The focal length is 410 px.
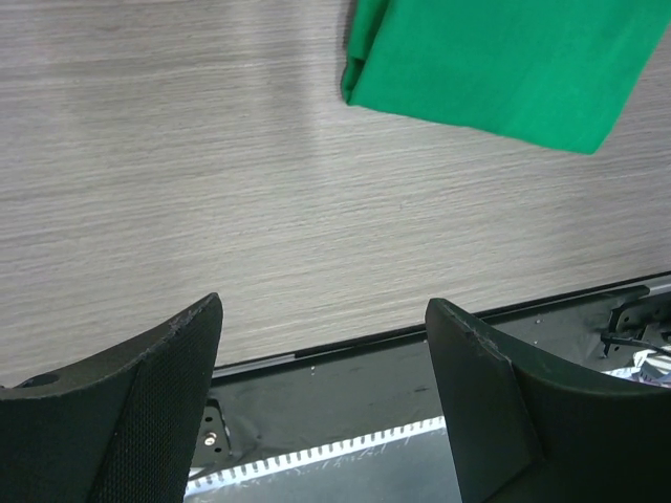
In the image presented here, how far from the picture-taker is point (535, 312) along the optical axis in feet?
1.319

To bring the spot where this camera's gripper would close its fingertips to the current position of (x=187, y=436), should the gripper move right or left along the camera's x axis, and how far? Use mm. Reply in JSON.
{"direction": "left", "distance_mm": 37}

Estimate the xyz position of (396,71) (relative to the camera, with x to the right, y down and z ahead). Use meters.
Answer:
(0.037, -0.113, 0.255)

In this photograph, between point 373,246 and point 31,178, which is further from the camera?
point 373,246

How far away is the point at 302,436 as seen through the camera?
1.299 ft

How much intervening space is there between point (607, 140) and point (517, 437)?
0.339m

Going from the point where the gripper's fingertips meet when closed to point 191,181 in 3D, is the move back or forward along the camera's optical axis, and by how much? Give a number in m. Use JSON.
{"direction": "forward", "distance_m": 0.118}

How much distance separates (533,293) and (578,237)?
6.5 cm

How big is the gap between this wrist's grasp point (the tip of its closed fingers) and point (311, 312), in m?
0.191

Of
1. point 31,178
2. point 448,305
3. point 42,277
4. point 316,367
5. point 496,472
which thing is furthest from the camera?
point 316,367

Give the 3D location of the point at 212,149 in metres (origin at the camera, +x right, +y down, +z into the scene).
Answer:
(-0.079, -0.067, 0.262)

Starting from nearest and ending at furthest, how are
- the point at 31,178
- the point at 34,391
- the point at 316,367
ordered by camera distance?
the point at 34,391, the point at 31,178, the point at 316,367

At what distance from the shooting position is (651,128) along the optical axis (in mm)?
338

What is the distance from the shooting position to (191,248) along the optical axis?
288 millimetres

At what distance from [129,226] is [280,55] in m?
0.147

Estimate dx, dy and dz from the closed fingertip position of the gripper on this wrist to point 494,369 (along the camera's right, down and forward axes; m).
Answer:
(0.038, 0.007, -0.060)

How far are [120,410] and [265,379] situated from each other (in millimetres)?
294

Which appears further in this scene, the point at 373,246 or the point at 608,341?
the point at 608,341

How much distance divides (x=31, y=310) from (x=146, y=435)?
258 mm

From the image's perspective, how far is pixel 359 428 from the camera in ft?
1.349

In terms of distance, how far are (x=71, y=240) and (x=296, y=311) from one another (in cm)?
16.5

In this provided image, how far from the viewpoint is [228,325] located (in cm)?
32.3

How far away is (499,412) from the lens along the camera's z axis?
0.285 ft

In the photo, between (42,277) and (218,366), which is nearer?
(42,277)

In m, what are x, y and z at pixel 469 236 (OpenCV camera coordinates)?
(0.110, -0.015, 0.342)

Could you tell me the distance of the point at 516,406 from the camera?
79 mm

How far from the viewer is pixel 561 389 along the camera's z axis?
0.213 ft
